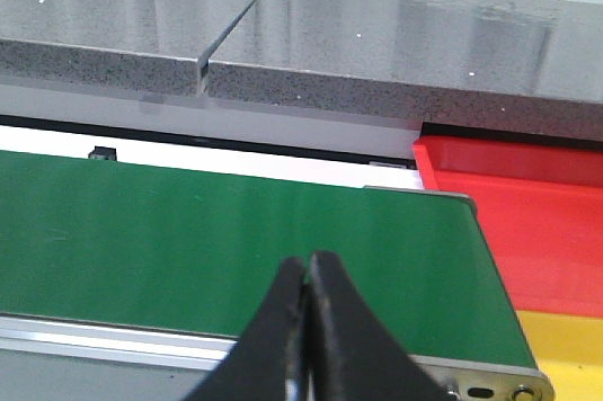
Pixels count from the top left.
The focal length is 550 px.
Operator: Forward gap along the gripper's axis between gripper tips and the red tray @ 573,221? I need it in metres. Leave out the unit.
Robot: 0.340
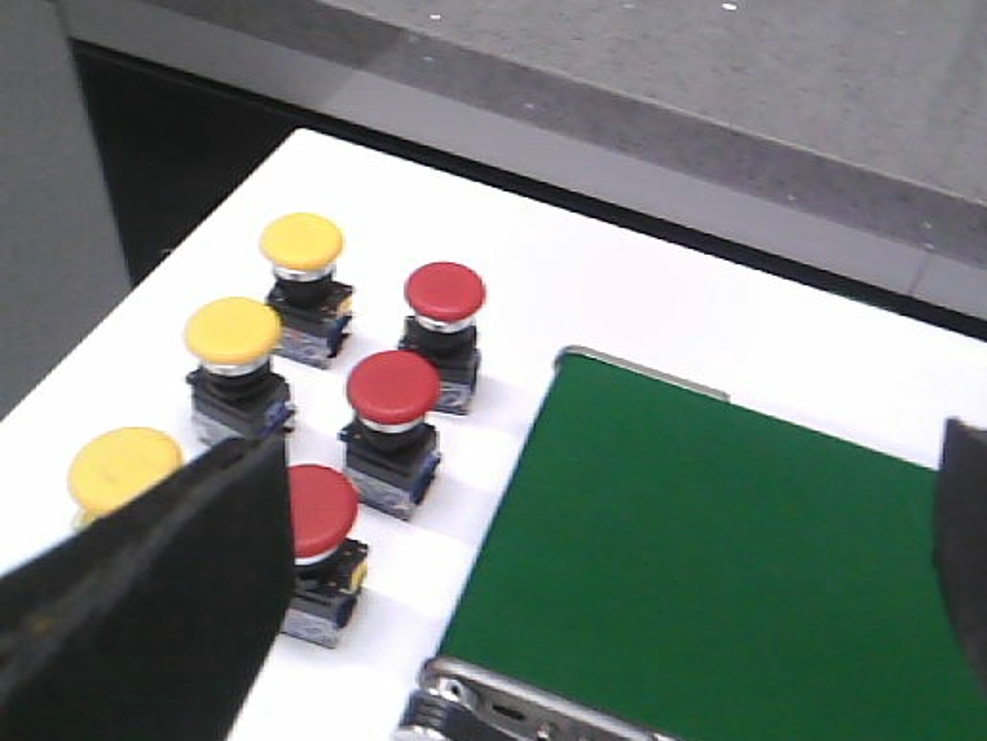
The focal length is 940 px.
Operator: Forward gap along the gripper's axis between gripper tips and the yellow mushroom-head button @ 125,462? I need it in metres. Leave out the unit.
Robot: 0.208
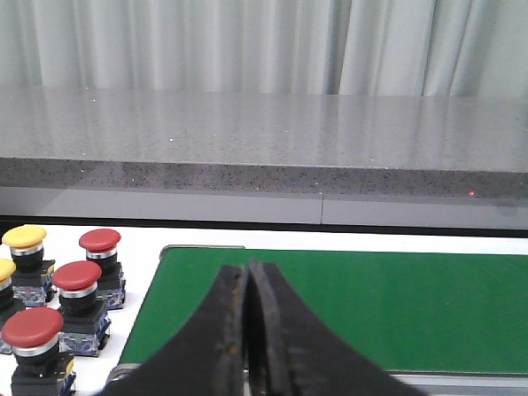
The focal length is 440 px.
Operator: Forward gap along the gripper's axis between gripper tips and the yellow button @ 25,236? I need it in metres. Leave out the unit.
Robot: 0.282
